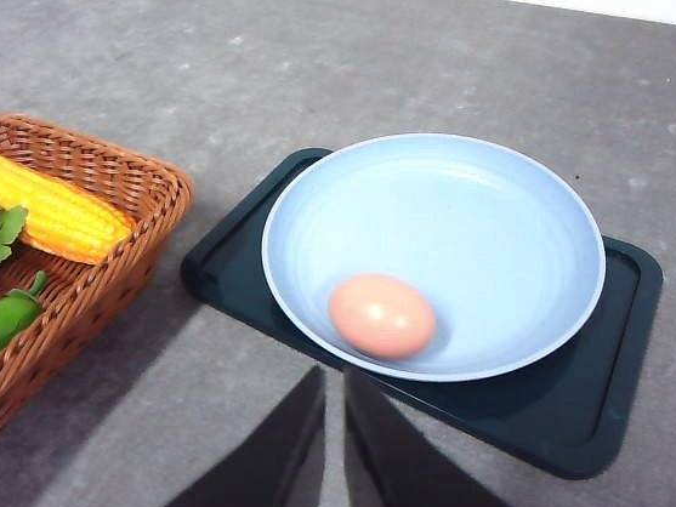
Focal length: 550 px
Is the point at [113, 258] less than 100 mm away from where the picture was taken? no
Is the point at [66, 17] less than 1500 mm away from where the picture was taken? yes
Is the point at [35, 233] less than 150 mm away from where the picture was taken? no
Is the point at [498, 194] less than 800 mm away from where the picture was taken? yes
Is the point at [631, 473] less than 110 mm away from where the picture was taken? no
